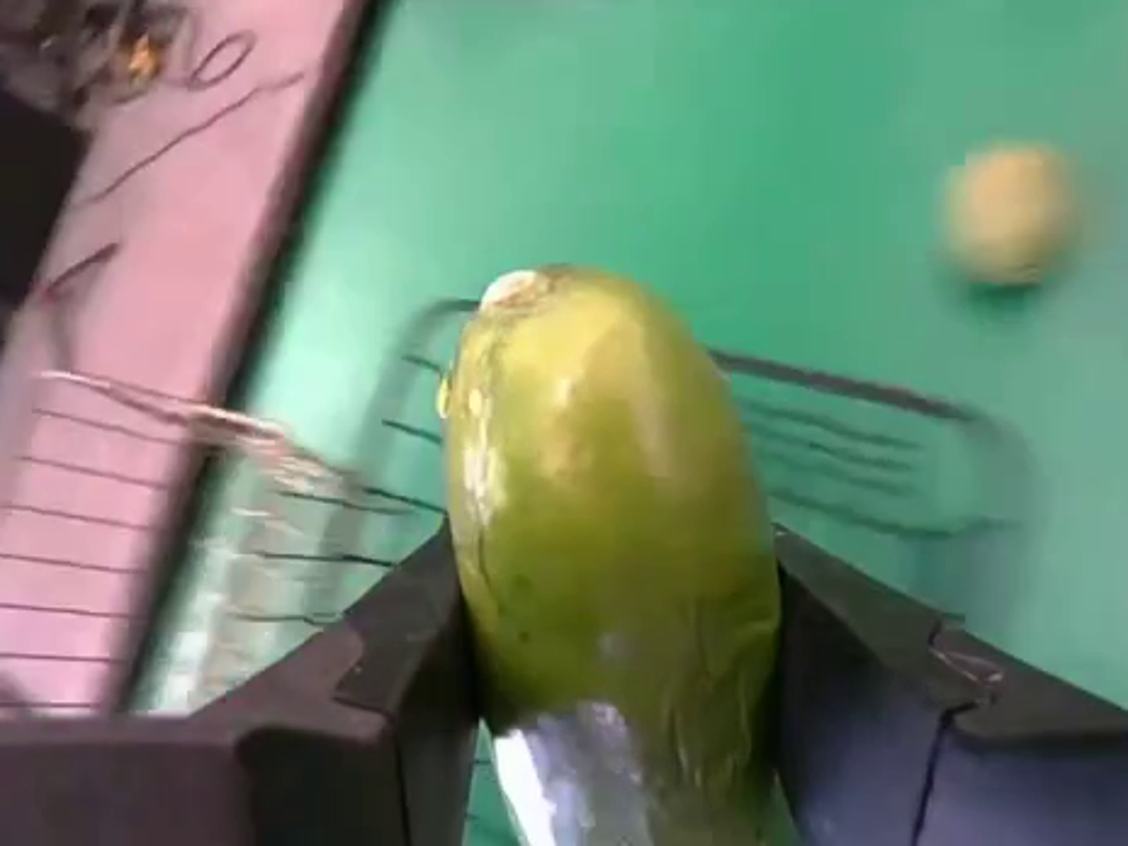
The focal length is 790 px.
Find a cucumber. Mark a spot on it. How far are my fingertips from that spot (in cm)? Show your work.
Where the fingertips would meet: pixel (617, 553), depth ≈ 11.0 cm
Cucumber: pixel (611, 521), depth ≈ 7.5 cm
Ahead = object depth - fingertip depth = 7.5 - 11.0 = -3.5 cm
Right of the fingertips ≈ -0.4 cm
Down from the fingertips ≈ -0.9 cm
Total distance = sqrt(ahead^2 + right^2 + down^2) = sqrt((-3.5)^2 + (-0.4)^2 + (-0.9)^2) = 3.6 cm
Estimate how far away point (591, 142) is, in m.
0.455
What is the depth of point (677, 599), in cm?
7.7
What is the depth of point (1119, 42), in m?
0.342
